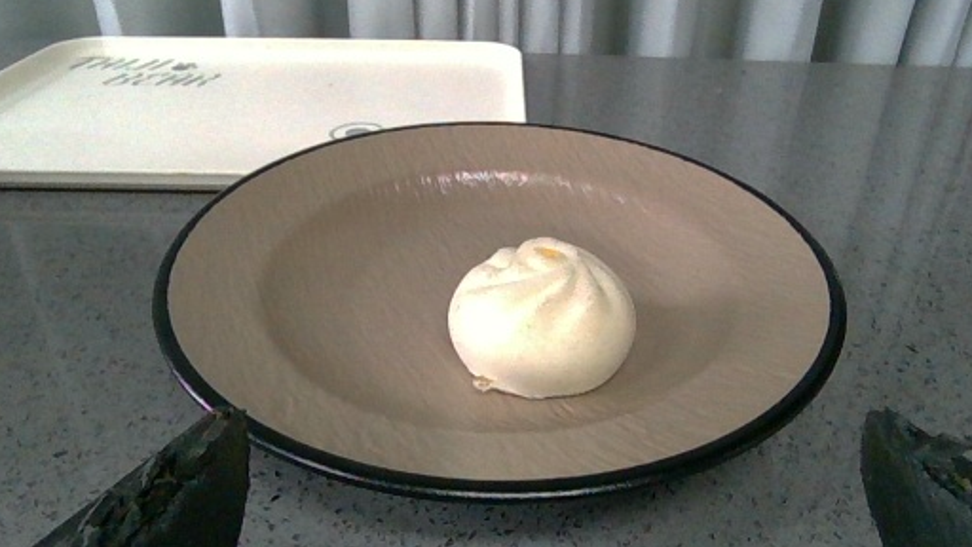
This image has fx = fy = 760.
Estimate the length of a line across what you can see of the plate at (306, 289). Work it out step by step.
True size ≈ 20.6 cm
Edge pixels: (154, 311), (843, 311)
Size in the image = 843 - 154 = 689 px
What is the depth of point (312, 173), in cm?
31.1
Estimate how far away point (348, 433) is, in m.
0.19
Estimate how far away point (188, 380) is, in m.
0.20
